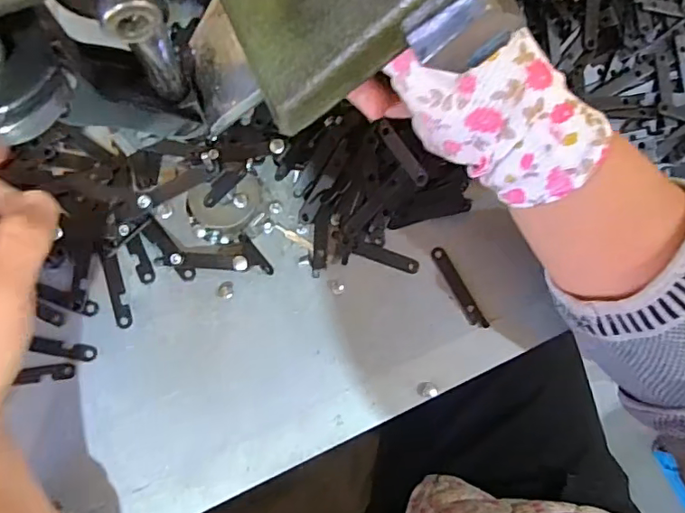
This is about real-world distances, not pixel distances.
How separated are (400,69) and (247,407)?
19.5cm

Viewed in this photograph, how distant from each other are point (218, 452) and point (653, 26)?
377 millimetres

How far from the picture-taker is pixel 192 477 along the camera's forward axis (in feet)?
0.938

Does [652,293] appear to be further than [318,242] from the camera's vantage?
No

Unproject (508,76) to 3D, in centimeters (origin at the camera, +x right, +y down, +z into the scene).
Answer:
(6.7, -7.3, 21.6)

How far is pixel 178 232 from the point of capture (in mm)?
308

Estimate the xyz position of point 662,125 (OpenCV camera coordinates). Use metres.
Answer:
(0.202, -0.083, 0.338)

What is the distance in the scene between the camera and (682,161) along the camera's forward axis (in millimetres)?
338

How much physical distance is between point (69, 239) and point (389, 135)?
0.191 meters

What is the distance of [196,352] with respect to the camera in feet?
0.981

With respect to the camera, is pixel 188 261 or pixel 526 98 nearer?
pixel 526 98

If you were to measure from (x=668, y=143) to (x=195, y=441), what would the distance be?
1.095 ft

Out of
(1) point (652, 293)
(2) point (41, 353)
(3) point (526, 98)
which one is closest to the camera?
(3) point (526, 98)

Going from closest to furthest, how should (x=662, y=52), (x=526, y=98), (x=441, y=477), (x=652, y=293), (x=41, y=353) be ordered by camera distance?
(x=526, y=98) < (x=652, y=293) < (x=41, y=353) < (x=662, y=52) < (x=441, y=477)

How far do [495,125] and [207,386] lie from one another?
0.202 metres

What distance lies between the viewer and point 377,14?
122 mm

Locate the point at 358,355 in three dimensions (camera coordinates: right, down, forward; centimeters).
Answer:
(0.9, 5.6, 30.4)

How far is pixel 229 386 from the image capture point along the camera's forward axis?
0.299 meters

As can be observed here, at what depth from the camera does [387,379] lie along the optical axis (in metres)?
0.303

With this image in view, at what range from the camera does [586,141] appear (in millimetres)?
229

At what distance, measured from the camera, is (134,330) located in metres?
0.299

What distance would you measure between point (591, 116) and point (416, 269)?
125 mm
